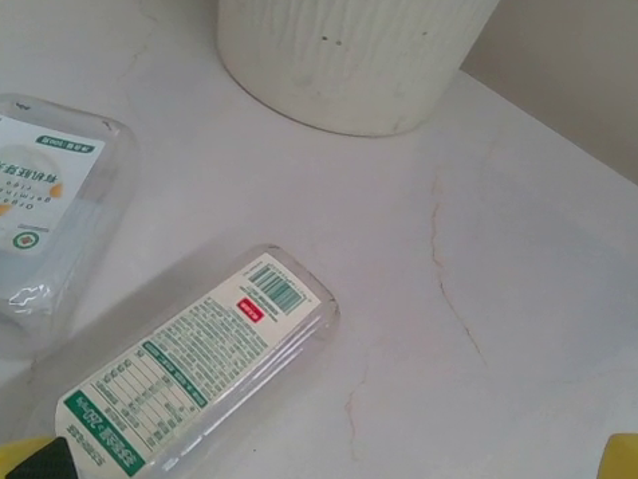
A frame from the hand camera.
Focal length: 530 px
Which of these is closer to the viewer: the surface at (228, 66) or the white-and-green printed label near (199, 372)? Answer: The white-and-green printed label near (199, 372)
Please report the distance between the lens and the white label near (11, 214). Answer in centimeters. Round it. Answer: 25 centimeters
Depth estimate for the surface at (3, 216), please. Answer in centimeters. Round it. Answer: 25 centimeters
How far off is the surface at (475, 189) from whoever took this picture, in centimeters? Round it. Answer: 45 centimeters
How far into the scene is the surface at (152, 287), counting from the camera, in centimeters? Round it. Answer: 30 centimeters
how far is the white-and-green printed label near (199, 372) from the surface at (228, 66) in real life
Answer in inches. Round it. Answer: 12 inches
